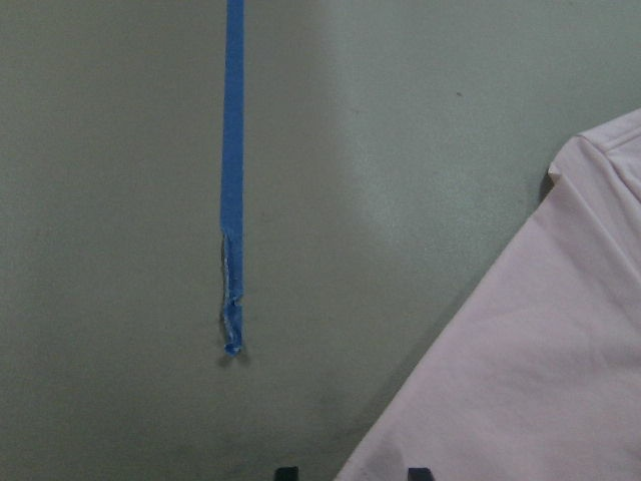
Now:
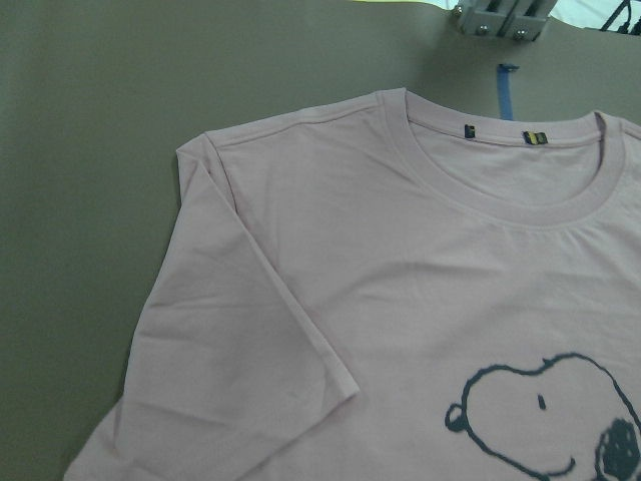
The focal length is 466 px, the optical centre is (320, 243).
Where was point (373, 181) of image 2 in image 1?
out of view
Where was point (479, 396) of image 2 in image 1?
out of view
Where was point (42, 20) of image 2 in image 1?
[308, 17]
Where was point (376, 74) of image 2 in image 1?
out of view
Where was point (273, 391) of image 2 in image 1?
out of view
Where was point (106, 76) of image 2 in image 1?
[416, 77]
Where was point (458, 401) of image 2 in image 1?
out of view
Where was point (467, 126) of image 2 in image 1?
out of view
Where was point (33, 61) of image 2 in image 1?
[320, 66]
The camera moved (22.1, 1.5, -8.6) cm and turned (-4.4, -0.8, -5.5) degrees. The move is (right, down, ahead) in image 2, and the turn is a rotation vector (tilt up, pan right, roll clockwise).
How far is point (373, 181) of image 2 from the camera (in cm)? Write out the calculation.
Same point in image 1: out of view, so can't triangulate
Depth: about 32.5 cm
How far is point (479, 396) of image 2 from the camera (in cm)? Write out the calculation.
Same point in image 1: out of view, so can't triangulate
Depth: about 27.3 cm
